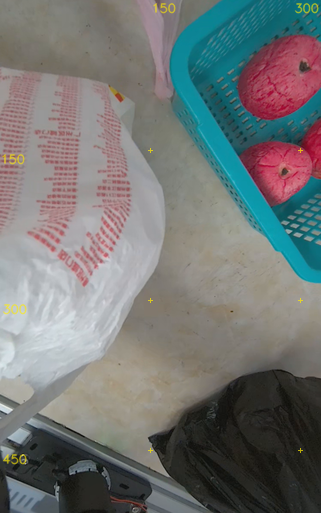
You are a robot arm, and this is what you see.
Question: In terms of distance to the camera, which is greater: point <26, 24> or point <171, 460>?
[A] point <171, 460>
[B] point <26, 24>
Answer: A

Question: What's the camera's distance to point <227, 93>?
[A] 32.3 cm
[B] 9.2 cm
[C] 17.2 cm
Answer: A

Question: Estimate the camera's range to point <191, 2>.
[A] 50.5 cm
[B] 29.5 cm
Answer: B

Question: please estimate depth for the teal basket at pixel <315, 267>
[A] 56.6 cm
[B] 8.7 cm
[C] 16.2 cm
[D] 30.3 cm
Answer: D

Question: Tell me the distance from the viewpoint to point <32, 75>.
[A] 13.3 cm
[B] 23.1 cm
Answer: B

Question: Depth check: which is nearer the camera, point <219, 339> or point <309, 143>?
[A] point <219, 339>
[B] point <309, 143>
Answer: B

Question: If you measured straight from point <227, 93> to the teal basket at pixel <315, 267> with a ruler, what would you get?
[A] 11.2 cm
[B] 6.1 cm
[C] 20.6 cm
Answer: C

